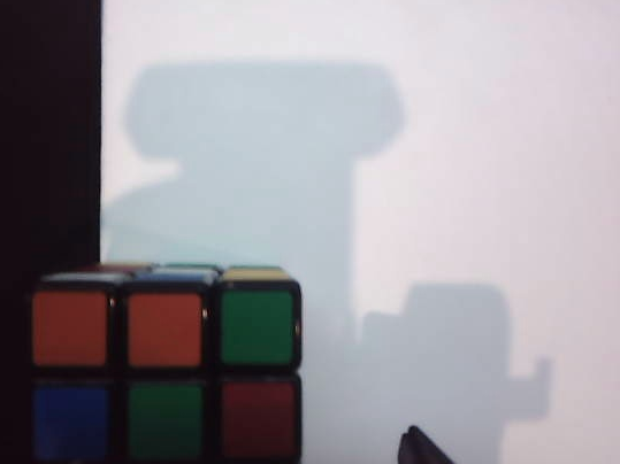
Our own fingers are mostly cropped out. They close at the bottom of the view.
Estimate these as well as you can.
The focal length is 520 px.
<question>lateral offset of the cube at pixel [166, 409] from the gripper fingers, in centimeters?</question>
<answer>1.0 left</answer>
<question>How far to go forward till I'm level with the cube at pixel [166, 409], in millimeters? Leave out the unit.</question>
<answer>11</answer>
